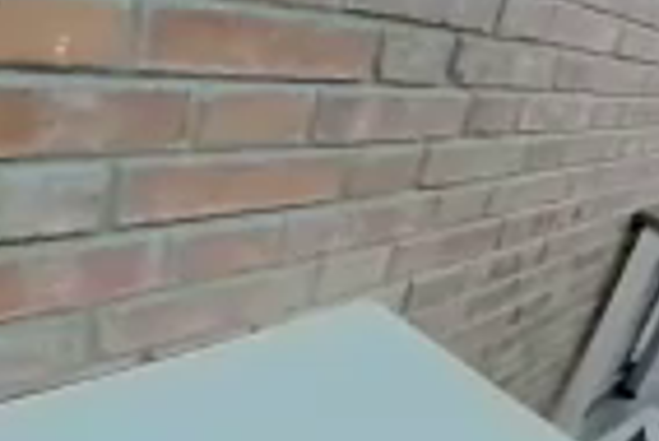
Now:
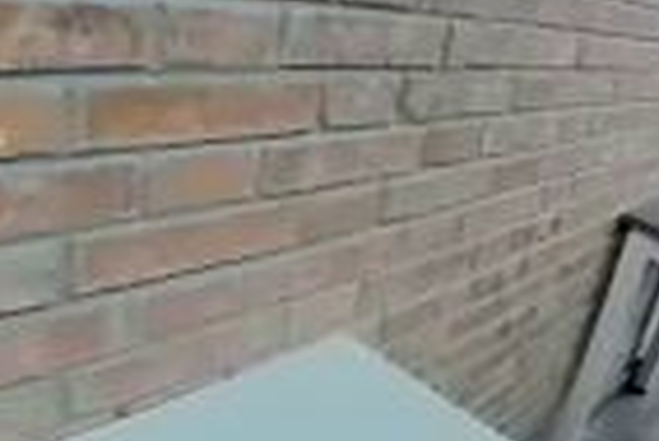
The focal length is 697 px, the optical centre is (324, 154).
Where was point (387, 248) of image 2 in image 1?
[420, 214]
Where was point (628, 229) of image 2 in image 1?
[642, 227]
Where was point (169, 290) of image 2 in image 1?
[209, 231]
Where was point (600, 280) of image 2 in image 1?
[609, 276]
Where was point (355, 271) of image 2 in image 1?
[388, 234]
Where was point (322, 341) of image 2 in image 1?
[350, 303]
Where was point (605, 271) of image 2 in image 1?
[615, 267]
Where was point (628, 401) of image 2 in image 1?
[618, 403]
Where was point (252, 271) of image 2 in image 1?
[292, 221]
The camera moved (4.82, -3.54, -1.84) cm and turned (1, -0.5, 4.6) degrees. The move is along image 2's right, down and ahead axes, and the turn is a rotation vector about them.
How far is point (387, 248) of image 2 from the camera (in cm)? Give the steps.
Same point in image 1: (420, 214)
Lens distortion: small
Without the rotation = (420, 214) rotated by (-1, 0.5, -4.6) degrees = (431, 218)
Disparity in x = 431 - 387 = 44 px
Pixels from centre = 431 - 324 = 107 px
Depth = (focal length · move right - pixels from centre · move ahead) / disparity = (697 · 4.82 - 107 · (-1.84)) / 44 = (3359.54 - (-196.88)) / 44 = 3556.42 / 44 = 80.8 cm
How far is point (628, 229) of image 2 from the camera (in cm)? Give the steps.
Same point in image 1: (642, 227)
Lens distortion: too large to triangulate
Depth by eye ≈ 143.6 cm
